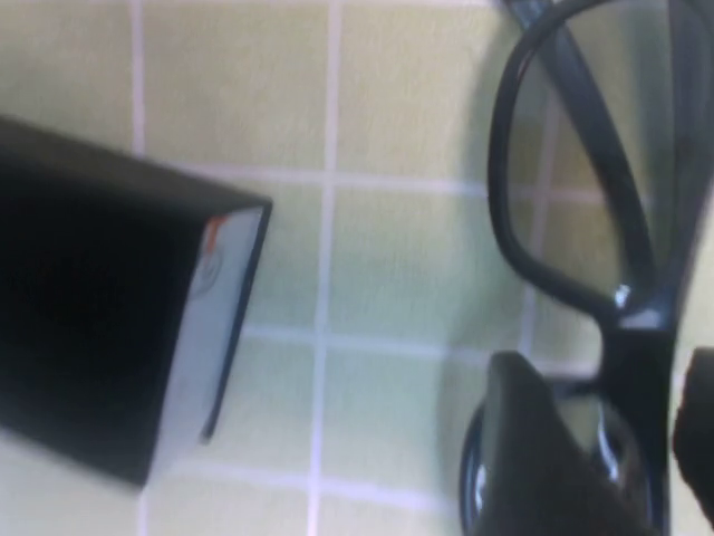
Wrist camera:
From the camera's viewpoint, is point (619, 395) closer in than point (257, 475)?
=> yes
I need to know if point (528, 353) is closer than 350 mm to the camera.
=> yes
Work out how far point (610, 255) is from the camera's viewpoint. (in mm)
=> 146 mm
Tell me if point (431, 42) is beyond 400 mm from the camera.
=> no
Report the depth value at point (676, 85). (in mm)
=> 135 mm
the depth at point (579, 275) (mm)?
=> 146 mm
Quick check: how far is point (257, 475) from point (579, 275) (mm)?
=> 94 mm
